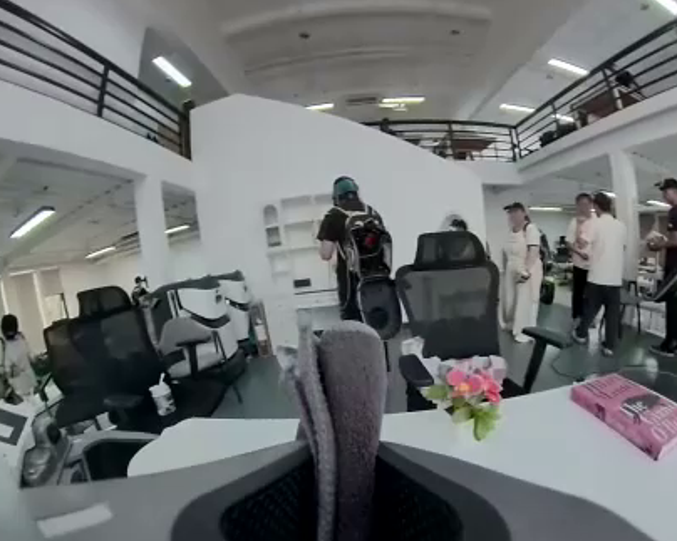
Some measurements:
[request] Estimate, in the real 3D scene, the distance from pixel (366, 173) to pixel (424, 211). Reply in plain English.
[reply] ~0.91 meters
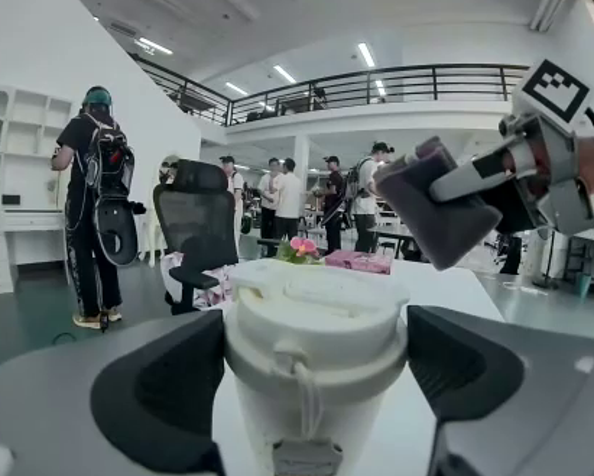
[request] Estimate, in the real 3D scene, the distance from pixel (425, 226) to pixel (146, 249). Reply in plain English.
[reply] ~3.49 meters
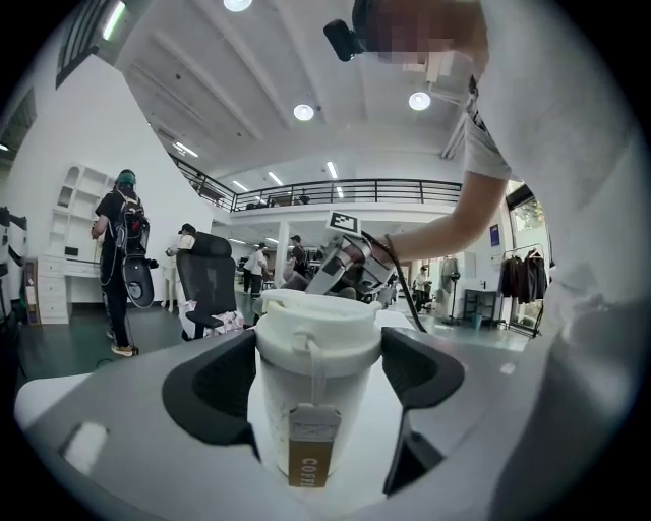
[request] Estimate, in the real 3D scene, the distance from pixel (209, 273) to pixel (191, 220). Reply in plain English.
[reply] ~2.63 meters
